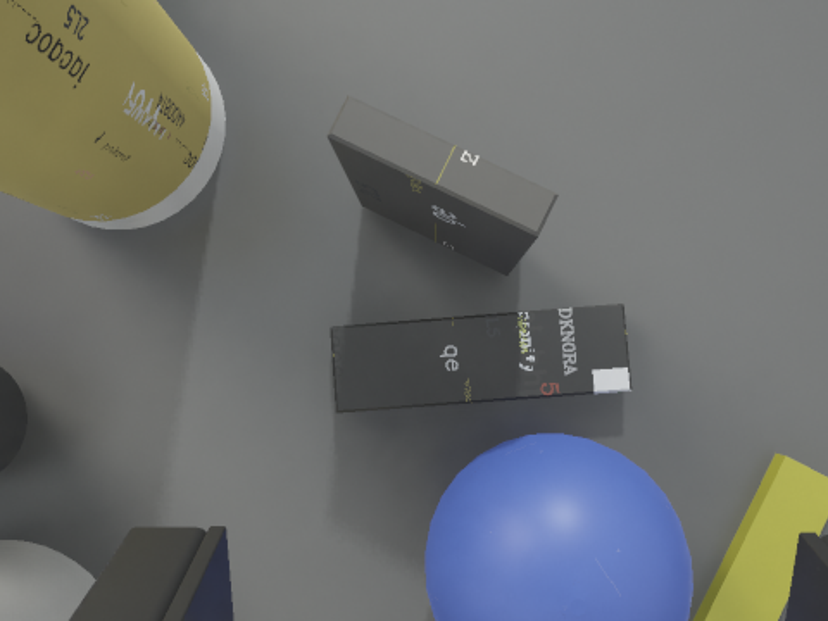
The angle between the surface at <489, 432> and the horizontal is 0 deg.
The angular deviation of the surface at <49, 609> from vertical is 0 deg.
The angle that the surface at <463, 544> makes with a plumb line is 39 deg.
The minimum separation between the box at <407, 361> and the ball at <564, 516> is 1.4 cm.
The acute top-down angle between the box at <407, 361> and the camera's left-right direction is 4 deg.
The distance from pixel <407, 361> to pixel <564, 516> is 7.1 cm.
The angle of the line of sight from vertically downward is 4 deg.
